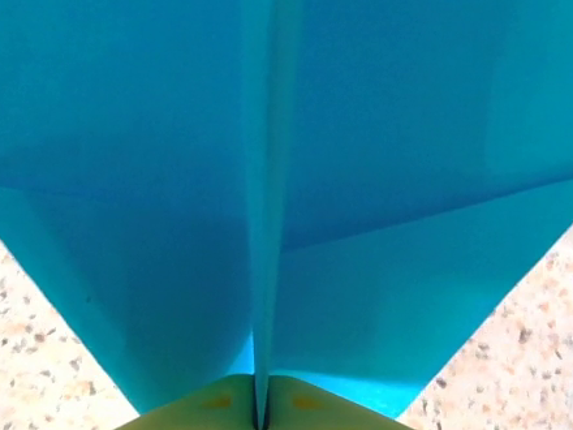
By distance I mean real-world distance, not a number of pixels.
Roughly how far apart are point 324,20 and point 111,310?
7.1 cm

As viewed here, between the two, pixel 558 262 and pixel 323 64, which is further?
pixel 558 262

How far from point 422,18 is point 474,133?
0.079ft

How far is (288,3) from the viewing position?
91mm

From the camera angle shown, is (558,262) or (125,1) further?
(558,262)

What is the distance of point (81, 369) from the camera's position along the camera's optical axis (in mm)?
143

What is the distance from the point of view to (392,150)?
0.327 feet

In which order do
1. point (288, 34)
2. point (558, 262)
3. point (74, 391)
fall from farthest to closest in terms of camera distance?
point (74, 391), point (558, 262), point (288, 34)

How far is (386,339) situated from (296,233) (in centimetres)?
3.1

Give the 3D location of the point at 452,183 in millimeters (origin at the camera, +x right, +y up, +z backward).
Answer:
(33, 6, -102)

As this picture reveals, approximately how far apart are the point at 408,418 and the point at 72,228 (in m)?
0.10

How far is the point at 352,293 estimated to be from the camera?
0.10m

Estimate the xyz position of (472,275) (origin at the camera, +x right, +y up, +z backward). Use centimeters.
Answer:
(3.9, -1.3, -10.9)

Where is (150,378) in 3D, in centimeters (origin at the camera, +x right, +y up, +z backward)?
(-3.0, -3.6, -11.0)

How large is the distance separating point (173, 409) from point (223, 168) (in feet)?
0.15

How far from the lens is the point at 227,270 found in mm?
103

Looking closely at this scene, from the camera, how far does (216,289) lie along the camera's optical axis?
0.339 feet

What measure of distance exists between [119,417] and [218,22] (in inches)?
4.54

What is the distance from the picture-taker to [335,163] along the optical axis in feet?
0.33

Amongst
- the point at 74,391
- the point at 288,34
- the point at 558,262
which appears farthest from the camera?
the point at 74,391

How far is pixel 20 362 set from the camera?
5.72 inches

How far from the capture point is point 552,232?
113 mm
